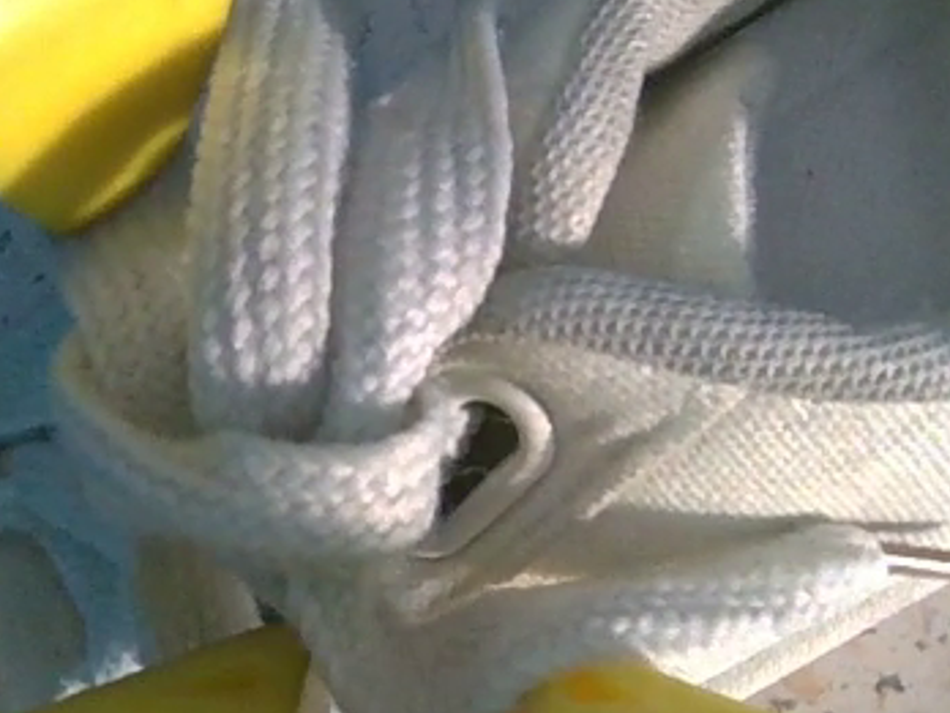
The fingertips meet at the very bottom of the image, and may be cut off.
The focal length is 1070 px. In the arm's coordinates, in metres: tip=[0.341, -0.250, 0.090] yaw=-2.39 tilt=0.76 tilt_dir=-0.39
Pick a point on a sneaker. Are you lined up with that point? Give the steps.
Sneaker: pixel (738, 299)
Spot straight below the gripper: (409, 689)
Error right in the image ≈ 0.030 m
Error up in the image ≈ 0.031 m
Image right, in the arm's axes = (cos(yaw), sin(yaw)) = (cos(-2.39), sin(-2.39)) = (-0.731, -0.683)
Image up, in the arm's axes = (-sin(yaw), cos(yaw)) = (0.683, -0.731)
Move = error right × image right + error up × image up = 0.030 × (-0.731, -0.683) + 0.031 × (0.683, -0.731) = (-0.001, -0.043) m
New position = tip + move = (0.341, -0.250) + (-0.001, -0.043) = (0.340, -0.293) m
Distance to move = √((-0.001)² + (-0.043)²) = 0.043 m
Lined up (within 0.02 m)? 0.043 ≥ 0.02, so no
